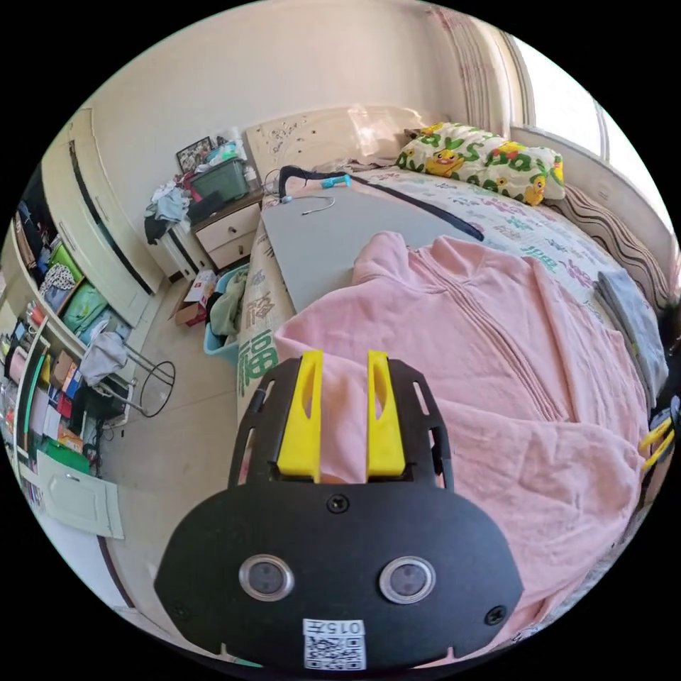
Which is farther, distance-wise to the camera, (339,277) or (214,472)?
(214,472)

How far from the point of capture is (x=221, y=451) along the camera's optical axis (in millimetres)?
755

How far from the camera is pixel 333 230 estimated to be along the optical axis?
0.541 meters

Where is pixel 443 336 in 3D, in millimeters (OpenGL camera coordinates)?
(140, 16, -258)

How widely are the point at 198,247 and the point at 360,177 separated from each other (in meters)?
1.418

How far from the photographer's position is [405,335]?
0.271m

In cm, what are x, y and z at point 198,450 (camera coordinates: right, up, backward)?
(-73.1, -51.9, -76.4)

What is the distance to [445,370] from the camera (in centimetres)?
23.1

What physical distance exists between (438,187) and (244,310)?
3.643 feet

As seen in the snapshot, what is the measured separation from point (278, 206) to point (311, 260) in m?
0.811

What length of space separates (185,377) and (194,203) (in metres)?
1.385

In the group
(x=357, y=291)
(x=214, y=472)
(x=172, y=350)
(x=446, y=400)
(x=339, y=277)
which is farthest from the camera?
(x=172, y=350)

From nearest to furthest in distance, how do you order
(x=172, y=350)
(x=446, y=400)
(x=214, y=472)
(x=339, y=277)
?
(x=446, y=400)
(x=339, y=277)
(x=214, y=472)
(x=172, y=350)

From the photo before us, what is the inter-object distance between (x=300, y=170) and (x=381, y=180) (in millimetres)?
605

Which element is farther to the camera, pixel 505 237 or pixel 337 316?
pixel 505 237

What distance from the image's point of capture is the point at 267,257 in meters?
0.549

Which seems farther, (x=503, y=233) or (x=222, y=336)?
(x=222, y=336)

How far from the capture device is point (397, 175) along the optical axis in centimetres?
102.8

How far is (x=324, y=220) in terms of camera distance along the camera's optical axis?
61.3 centimetres

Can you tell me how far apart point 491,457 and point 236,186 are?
2086 millimetres

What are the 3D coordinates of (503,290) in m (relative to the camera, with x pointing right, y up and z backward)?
(0.288, 0.103, -0.279)

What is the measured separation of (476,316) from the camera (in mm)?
262

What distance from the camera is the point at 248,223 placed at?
49.88 inches
